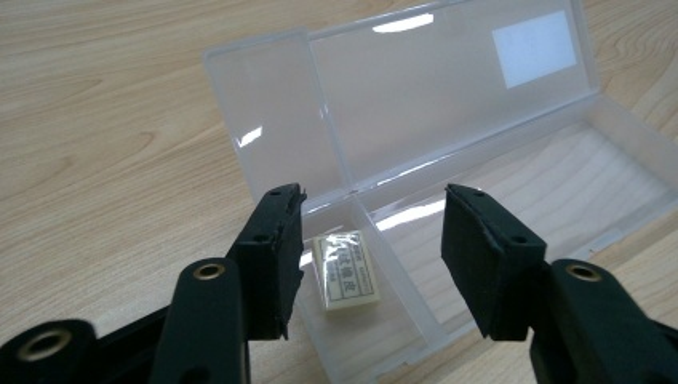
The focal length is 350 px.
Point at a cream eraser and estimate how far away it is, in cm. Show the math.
Position in the image: (344, 271)
Edge pixels: (337, 234), (352, 306)
Size in pixels = √((352 - 337)² + (306 - 234)²) = 74 px
True size ≈ 3.4 cm
Distance from the camera = focal length · true size / size in pixels = 350 · 3.4 / 74 = 16.1 cm
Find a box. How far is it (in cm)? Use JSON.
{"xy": [438, 93], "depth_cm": 17.2}
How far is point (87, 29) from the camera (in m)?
0.254
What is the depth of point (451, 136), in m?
0.178
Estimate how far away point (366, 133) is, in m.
0.158
